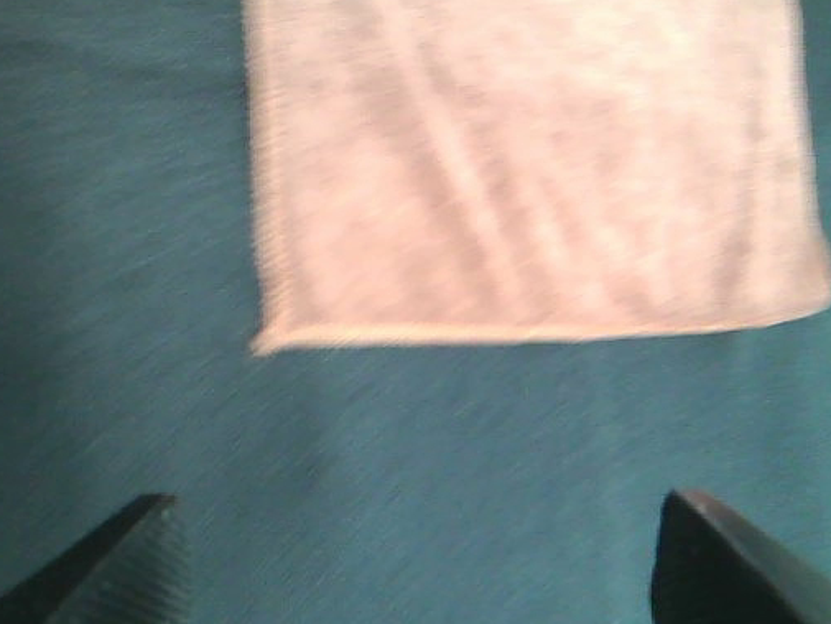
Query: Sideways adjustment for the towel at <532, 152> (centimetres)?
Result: right by 4.8 cm
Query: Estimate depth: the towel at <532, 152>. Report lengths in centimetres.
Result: 32.7 cm
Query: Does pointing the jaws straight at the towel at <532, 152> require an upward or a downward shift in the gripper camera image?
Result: up
